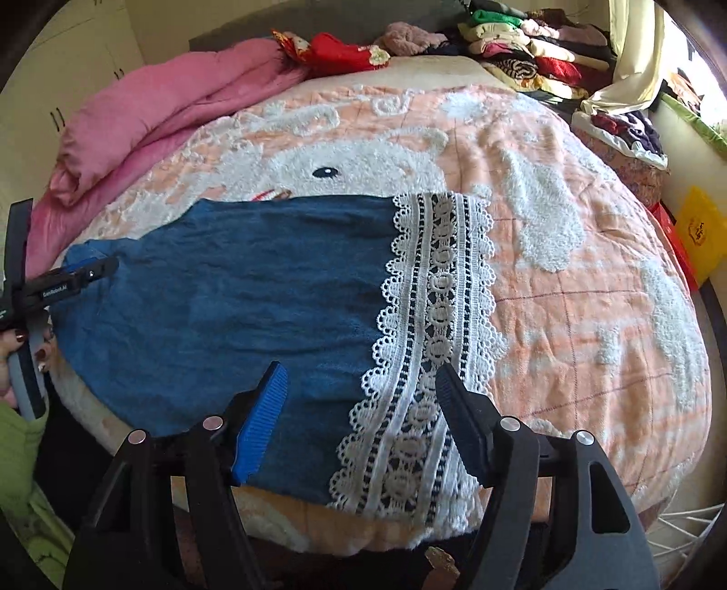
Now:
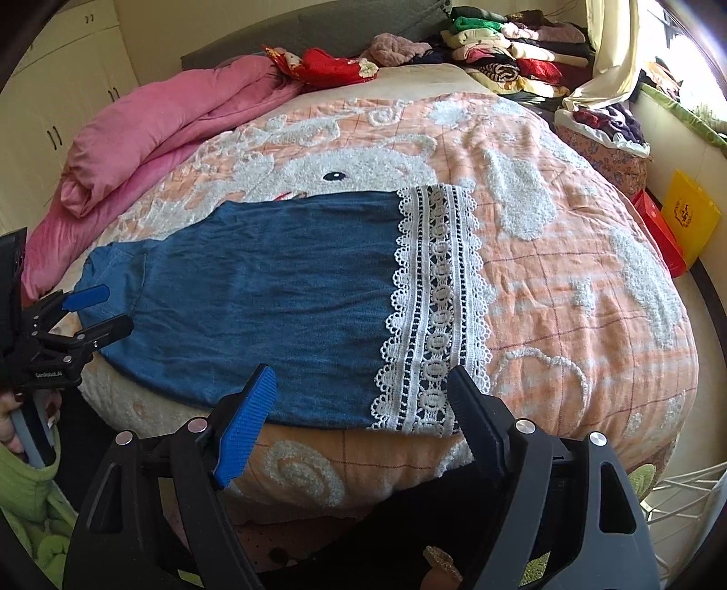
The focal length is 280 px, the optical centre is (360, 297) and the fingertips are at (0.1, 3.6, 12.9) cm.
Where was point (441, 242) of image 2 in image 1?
[444, 274]
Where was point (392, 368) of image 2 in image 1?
[358, 439]
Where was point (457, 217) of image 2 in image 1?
[468, 239]
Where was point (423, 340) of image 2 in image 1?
[405, 410]
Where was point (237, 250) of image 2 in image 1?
[201, 263]
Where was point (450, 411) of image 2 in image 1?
[422, 503]
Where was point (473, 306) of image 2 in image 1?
[476, 367]
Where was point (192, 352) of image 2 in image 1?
[145, 381]
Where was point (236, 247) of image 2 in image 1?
[201, 259]
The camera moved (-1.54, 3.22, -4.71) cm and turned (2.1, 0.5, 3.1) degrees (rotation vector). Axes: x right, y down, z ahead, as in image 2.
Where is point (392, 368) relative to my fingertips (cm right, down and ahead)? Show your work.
Match in image 1: (358, 439)
Lens distortion: too large to triangulate
Depth by eye ≈ 16.7 cm
Right of the camera ≈ 1.9 cm
Down from the camera ≈ 4.4 cm
From the fingertips = (right, down, depth) - fingertips = (1.9, 4.4, 16.7) - (0.1, 3.6, 12.9) = (1.8, 0.8, 3.8) cm
If I closed now, would that point be between the fingertips? no
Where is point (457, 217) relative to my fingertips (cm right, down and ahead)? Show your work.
Match in image 1: (468, 239)
Lens distortion: too large to triangulate
Depth by eye ≈ 21.1 cm
Right of the camera ≈ 7.9 cm
Down from the camera ≈ -6.6 cm
From the fingertips = (right, down, depth) - fingertips = (7.9, -6.6, 21.1) - (0.1, 3.6, 12.9) = (7.8, -10.2, 8.2) cm
If I closed now, would that point be between the fingertips? no
